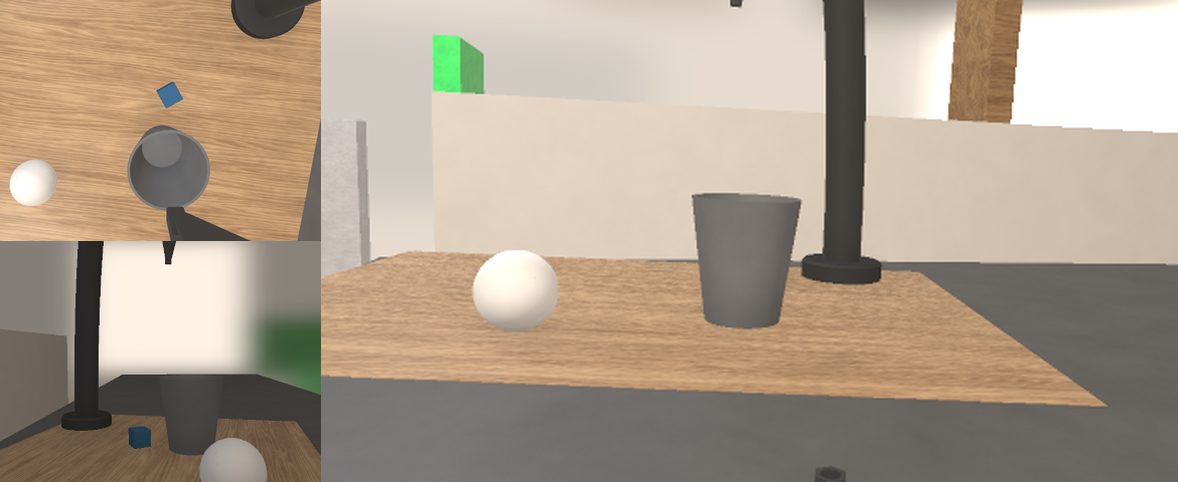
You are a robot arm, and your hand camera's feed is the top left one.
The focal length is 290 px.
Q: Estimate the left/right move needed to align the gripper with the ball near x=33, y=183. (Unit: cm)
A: left by 8.6 cm
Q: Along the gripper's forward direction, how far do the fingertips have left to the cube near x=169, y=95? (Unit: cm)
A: 22.9 cm
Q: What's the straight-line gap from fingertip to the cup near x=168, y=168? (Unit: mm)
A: 263 mm
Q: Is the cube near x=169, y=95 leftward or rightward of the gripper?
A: right
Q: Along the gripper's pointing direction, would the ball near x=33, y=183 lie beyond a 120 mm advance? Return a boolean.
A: true
